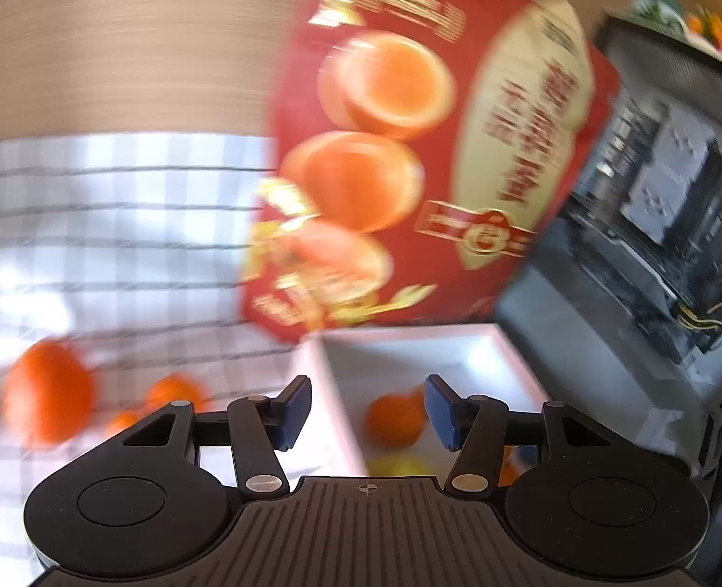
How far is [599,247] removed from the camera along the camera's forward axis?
0.32 meters

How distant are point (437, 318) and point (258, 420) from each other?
0.24 metres

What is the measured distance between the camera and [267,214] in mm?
251

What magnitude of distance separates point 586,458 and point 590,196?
377mm

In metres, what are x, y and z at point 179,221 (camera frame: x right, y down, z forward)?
(-0.162, -0.064, 0.279)

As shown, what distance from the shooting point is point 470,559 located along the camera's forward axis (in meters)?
0.04

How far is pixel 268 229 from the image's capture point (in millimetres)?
257

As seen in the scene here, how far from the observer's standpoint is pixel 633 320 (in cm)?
30.4

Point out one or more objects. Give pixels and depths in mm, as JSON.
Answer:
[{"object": "orange", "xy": [394, 419], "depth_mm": 246}]

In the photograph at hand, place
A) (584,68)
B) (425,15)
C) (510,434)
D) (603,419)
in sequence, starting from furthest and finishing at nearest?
(603,419)
(584,68)
(425,15)
(510,434)

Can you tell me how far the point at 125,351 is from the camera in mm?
242

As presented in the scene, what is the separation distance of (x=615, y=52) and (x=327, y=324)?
1.333ft

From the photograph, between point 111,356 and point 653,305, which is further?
point 653,305

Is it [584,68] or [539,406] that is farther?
[539,406]

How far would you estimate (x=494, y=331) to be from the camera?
331 mm

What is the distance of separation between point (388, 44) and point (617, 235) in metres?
0.30

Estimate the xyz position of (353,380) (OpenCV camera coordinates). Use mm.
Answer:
(-6, 74, 291)

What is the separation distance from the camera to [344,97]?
19.3 centimetres
